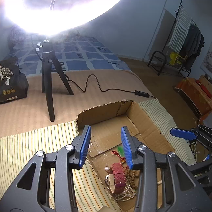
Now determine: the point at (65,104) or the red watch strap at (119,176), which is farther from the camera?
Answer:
the point at (65,104)
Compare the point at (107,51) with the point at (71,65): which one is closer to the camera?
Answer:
the point at (71,65)
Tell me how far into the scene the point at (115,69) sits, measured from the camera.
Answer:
about 51.6 centimetres
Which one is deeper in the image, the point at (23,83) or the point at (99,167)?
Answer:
the point at (23,83)
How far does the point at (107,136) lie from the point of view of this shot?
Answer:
about 24.3 centimetres
